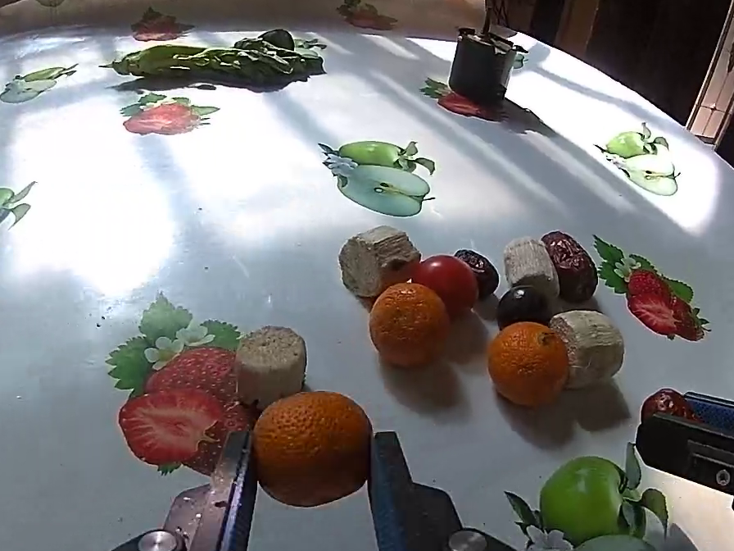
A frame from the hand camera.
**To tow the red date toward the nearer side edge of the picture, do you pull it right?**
yes

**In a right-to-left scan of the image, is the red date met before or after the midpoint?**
before

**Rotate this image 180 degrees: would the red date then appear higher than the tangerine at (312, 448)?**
no

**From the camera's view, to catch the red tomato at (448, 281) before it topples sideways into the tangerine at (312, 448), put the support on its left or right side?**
left

